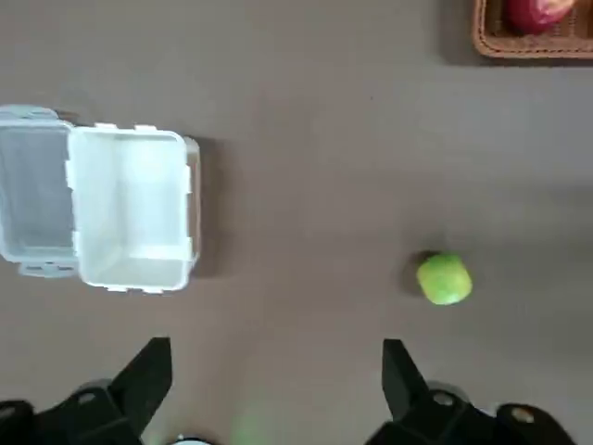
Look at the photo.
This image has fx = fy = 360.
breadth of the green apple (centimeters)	7
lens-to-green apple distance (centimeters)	55
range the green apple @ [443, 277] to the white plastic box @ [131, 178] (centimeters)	51
